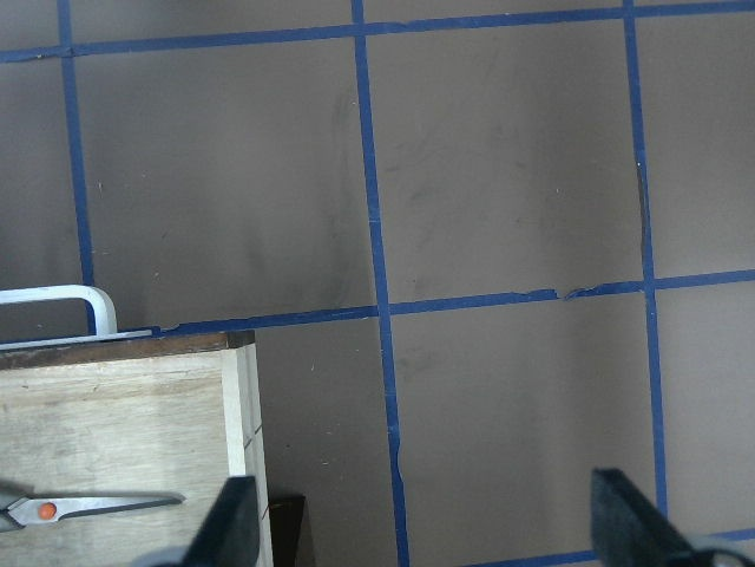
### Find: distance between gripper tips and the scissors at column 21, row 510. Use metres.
0.307 metres

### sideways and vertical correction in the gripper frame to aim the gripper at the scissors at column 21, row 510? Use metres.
left 0.237 metres; down 0.101 metres

